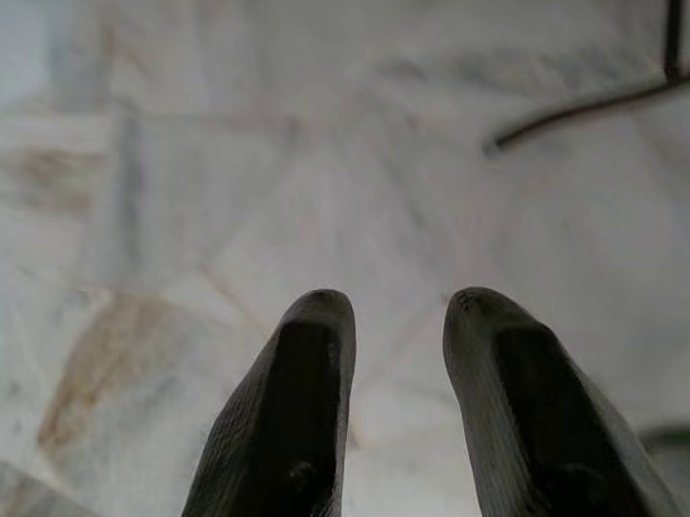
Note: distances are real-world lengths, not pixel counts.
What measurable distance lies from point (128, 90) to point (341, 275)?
551 millimetres

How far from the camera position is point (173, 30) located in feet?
3.198

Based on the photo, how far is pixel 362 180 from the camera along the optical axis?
0.818 metres

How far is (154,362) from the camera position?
821 mm

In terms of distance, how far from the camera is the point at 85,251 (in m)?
0.897

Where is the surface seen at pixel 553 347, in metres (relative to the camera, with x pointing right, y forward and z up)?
(0.029, 0.070, -0.012)

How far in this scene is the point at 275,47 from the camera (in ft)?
2.986

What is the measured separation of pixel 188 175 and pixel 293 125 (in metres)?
0.198

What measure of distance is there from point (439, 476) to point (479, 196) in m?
0.403

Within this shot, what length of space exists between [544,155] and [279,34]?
1.633 ft

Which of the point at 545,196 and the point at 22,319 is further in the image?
the point at 22,319

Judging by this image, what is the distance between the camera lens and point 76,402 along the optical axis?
2.765 ft

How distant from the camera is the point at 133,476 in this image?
78.7 cm

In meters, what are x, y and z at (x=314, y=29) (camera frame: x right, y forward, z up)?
(-0.052, 0.900, 0.394)

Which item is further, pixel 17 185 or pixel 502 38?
pixel 17 185

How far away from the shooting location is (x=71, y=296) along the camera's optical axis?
88.9 centimetres

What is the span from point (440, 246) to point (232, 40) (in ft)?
1.748

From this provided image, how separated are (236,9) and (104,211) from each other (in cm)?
43.3

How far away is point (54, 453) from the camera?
834 millimetres

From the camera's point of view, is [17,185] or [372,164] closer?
[372,164]

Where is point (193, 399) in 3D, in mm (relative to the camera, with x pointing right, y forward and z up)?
(-230, 789, -214)
